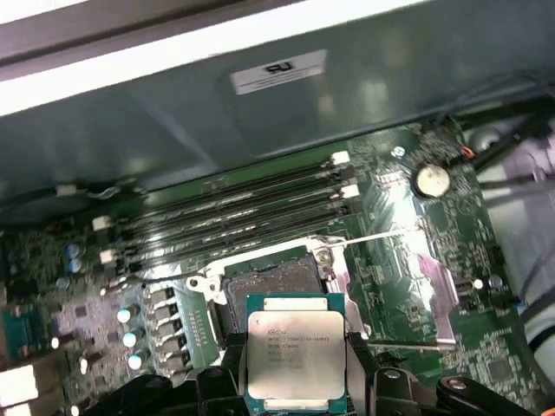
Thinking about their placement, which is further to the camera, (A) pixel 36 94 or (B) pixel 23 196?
(B) pixel 23 196

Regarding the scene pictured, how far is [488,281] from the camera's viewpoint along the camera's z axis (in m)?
0.213

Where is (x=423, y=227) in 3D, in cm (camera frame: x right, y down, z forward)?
(9.3, 1.0, 21.6)

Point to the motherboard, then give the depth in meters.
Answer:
(408, 204), 0.217 meters

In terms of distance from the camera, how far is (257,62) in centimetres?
10.1

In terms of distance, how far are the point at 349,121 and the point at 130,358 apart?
0.620 ft

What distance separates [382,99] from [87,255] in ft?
0.650

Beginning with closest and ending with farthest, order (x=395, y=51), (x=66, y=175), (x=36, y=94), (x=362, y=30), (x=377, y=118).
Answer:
1. (x=36, y=94)
2. (x=362, y=30)
3. (x=395, y=51)
4. (x=66, y=175)
5. (x=377, y=118)

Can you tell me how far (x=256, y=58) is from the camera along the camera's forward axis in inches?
3.85

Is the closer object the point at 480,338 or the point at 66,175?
the point at 66,175

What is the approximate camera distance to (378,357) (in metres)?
0.210

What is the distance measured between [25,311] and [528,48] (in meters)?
0.308

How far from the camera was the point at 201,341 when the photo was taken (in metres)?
0.213

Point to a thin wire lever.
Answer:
(368, 237)

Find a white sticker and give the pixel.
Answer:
[277,71]

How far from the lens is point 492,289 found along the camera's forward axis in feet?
0.696

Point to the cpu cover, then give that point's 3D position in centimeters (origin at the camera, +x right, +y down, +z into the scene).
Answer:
[431,287], at (9.7, 4.7, 21.3)

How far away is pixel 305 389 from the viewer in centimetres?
14.9

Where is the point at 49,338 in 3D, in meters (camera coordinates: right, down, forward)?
(-0.143, 0.080, 0.215)

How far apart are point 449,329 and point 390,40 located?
17.6 centimetres

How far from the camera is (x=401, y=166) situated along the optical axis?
21.8cm
